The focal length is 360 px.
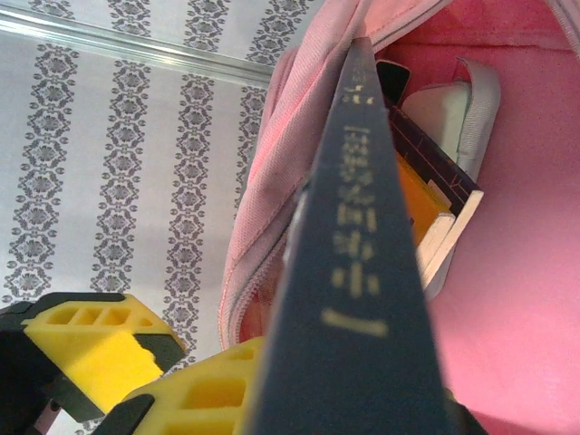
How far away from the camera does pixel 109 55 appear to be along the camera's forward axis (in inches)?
28.46

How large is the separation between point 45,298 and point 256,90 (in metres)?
0.75

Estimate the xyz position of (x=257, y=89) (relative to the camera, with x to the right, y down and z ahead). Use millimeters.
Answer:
(-80, -302, 832)

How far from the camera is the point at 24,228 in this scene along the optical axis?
0.64 m

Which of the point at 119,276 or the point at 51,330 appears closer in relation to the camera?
the point at 51,330

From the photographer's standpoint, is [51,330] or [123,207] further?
[123,207]

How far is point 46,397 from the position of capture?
0.17 m

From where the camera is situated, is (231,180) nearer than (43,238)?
No

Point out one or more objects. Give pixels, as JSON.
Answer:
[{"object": "pale mint pencil case", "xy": [440, 109]}, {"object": "dark book", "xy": [435, 168]}, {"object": "orange book", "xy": [411, 204]}]

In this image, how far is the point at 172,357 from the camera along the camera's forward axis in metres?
0.16

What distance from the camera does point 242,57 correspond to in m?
0.79

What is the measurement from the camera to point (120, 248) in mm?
699

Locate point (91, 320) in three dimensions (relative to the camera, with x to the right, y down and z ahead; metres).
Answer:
(-0.089, 0.046, 0.156)

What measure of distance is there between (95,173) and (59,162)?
0.213ft

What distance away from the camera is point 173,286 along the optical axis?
0.73m

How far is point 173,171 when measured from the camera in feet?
2.46

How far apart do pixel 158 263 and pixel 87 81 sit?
0.39 metres

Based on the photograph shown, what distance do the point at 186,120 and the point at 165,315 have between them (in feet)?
1.36
